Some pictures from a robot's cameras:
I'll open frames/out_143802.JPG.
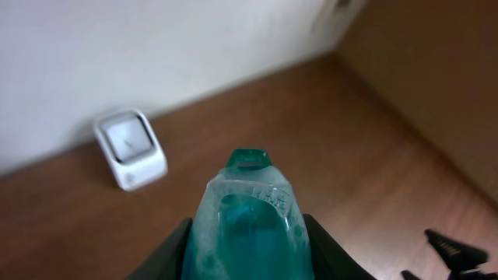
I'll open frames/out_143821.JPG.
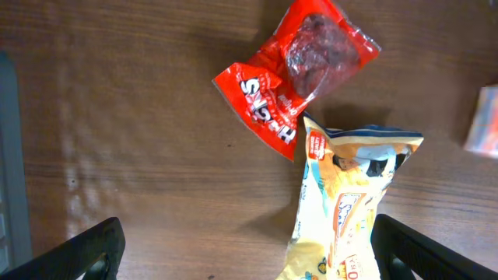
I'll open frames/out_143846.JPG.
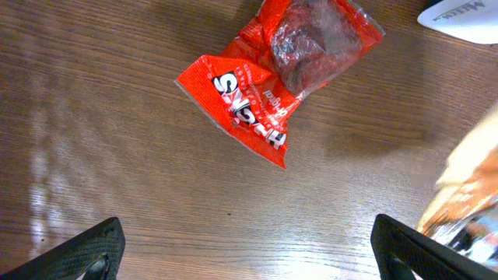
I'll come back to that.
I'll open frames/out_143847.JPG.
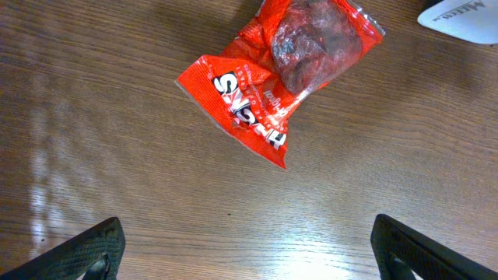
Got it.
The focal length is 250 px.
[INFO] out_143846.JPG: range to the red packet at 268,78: 21 centimeters
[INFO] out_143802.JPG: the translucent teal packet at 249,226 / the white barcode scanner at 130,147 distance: 42 centimeters
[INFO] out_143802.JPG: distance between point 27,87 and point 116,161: 16 centimeters
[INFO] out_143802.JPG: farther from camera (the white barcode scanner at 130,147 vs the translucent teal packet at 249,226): the white barcode scanner
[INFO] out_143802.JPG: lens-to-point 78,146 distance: 49 centimeters
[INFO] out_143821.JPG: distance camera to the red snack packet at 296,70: 25 centimeters
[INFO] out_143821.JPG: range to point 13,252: 27 centimeters
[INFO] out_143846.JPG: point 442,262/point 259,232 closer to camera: point 442,262
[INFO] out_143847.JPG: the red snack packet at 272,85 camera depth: 20 centimeters
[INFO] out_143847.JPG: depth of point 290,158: 26 centimeters
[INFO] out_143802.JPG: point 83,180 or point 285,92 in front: point 83,180
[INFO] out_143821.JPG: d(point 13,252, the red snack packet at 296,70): 36 centimeters
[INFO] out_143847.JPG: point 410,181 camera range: 28 centimeters
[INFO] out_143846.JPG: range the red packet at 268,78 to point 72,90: 17 centimeters
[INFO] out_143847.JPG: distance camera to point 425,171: 28 centimeters
